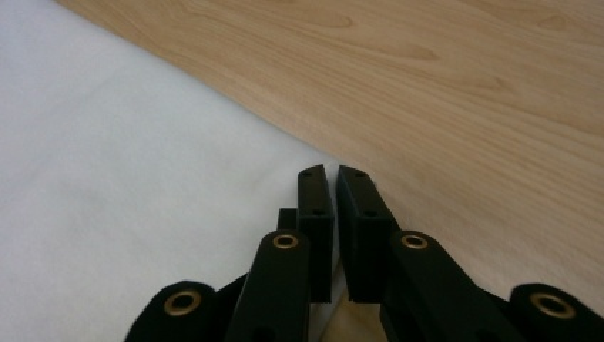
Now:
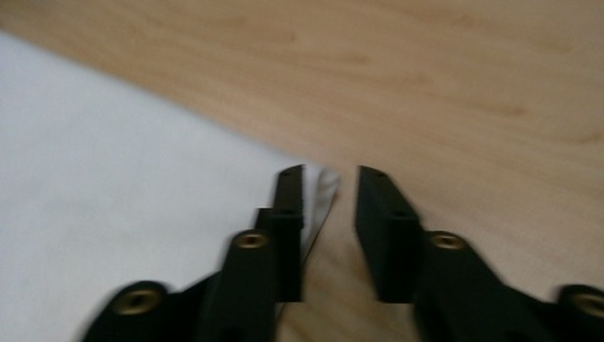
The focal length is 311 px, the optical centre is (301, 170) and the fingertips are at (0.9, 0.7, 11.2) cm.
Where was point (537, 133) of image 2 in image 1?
out of view
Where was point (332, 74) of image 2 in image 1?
[393, 68]
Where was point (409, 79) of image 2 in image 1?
[483, 81]
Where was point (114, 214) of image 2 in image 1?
[129, 207]
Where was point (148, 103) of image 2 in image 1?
[180, 80]
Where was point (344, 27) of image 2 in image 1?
[409, 16]
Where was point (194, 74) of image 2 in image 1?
[235, 53]
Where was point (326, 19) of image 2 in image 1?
[390, 5]
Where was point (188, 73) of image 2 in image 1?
[229, 51]
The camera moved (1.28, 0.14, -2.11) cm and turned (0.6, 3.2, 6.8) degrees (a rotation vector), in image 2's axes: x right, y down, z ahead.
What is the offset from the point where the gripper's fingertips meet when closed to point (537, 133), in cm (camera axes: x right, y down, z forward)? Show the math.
In image 1: out of view, so can't triangulate
Depth by eye: about 14.6 cm
Right of the camera = (x - centre x) * depth / focal length = (537 - 301) * 14.6 / 311 = 11.1 cm
Down from the camera = (y - centre y) * depth / focal length = (133 - 170) * 14.6 / 311 = -1.7 cm
From the fingertips = (right, down, depth) - fingertips = (11.1, -1.7, 14.6) - (0.9, 0.7, 11.2) = (10.2, -2.4, 3.4) cm
Would the fingertips close on that exact spot? no
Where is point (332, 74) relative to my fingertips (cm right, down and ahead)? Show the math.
In image 1: (393, 68)
Lens distortion: small
With the camera's turn undone = (393, 68) rotated by (-0.6, -3.2, -6.8) degrees = (362, 64)
Disparity in x = 362 - 332 = 30 px
Pixels from centre = 362 - 301 = 61 px
Depth = (focal length * move right - pixels from centre * move ahead) / disparity = (311 * 1.28 - 61 * (-2.11)) / 30 = (398.08 - (-128.71)) / 30 = 526.79 / 30 = 17.6 cm
Right of the camera = (x - centre x) * depth / focal length = (332 - 301) * 17.6 / 311 = 1.8 cm
Down from the camera = (y - centre y) * depth / focal length = (74 - 170) * 17.6 / 311 = -5.4 cm
From the fingertips = (right, down, depth) - fingertips = (1.8, -5.4, 17.6) - (0.9, 0.7, 11.2) = (0.9, -6.1, 6.4) cm
Would the fingertips close on that exact spot? no
